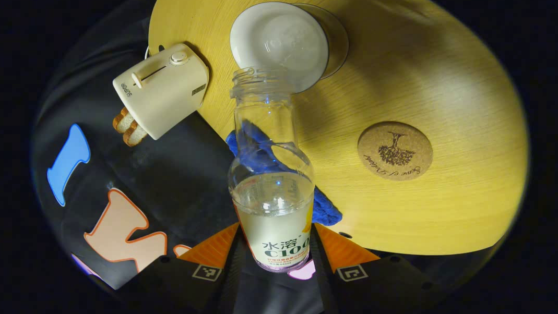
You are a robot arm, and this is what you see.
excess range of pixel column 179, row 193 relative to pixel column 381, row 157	20 cm.
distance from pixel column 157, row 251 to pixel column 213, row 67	51 cm.
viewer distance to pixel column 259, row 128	9 cm.
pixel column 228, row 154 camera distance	47 cm.
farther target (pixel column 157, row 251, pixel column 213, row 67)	Pixel column 157, row 251.
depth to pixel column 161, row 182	36 cm.
